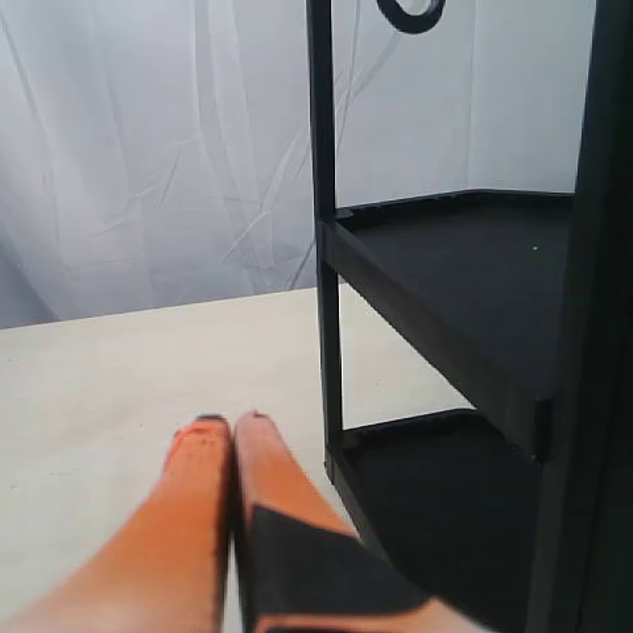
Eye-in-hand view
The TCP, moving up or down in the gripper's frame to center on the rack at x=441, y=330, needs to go 2.5 cm down.
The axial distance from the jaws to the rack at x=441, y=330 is 11.2 cm.
